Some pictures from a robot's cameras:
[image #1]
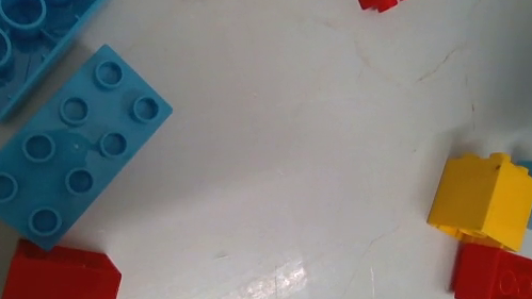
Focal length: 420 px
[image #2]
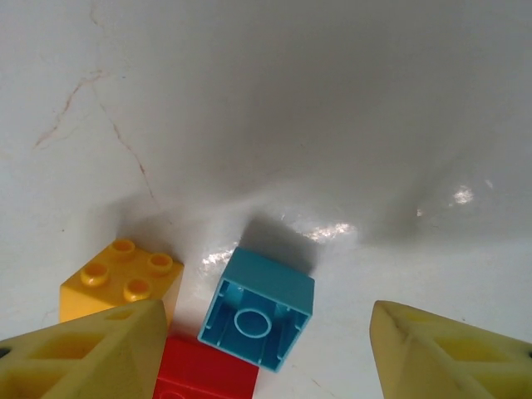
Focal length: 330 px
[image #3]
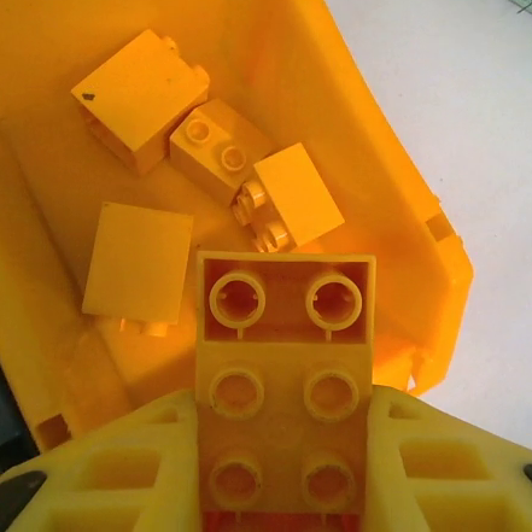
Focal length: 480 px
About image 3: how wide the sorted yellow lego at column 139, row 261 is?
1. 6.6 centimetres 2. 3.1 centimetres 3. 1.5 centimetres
2. 3.1 centimetres
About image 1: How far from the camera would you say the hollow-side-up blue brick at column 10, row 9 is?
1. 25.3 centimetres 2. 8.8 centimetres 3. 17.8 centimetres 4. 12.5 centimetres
4. 12.5 centimetres
